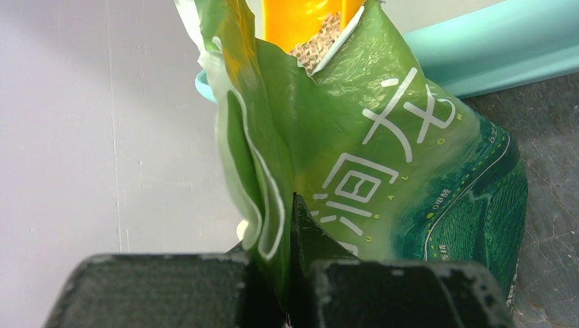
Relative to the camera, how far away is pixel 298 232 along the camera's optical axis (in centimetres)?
9.5

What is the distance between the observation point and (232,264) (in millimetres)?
33

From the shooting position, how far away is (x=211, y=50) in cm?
8.4

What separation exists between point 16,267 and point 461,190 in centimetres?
54.5

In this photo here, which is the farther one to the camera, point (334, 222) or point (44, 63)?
point (44, 63)

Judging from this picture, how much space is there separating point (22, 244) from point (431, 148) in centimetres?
53.4

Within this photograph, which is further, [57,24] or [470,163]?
[57,24]

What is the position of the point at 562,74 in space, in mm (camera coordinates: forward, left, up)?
(169, -155, 53)

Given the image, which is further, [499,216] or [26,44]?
[26,44]

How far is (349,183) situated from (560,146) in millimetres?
211

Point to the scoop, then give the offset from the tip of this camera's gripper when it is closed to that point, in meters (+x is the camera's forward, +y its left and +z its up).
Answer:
(300, 20), offset (0.023, -0.006, 0.103)

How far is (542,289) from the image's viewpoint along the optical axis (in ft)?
0.811

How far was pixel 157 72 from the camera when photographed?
0.580 meters

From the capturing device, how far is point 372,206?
15.4 cm

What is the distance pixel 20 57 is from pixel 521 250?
2.293 feet

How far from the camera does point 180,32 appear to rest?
63.1 cm

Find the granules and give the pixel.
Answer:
[321, 44]

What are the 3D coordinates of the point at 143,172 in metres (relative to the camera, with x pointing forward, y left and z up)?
(0.525, 0.270, -0.014)

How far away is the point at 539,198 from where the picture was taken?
248mm
